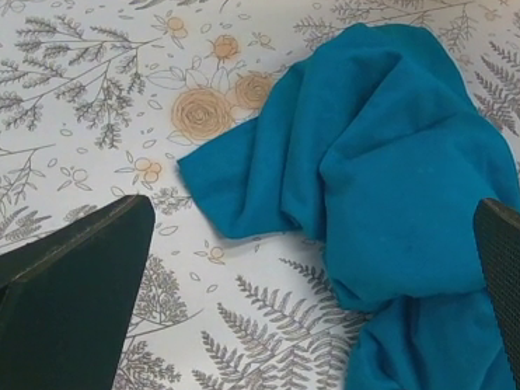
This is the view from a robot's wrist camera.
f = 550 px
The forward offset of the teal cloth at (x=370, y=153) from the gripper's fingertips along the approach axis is 12.1cm.
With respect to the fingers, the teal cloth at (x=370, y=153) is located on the right.
